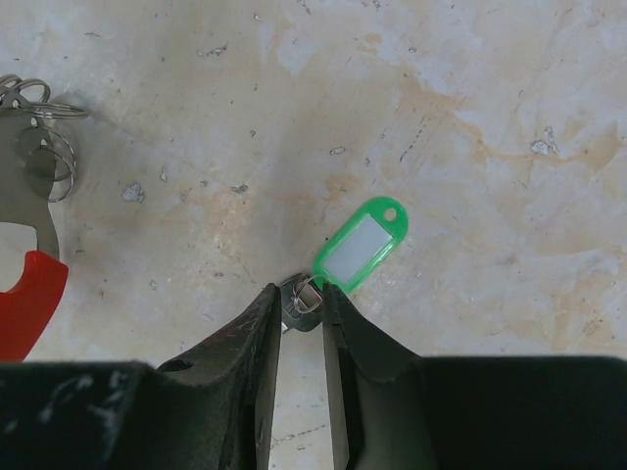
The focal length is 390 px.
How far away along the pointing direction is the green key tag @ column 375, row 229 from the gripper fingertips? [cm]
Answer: 2.7 centimeters.
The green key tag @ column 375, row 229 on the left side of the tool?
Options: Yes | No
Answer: No
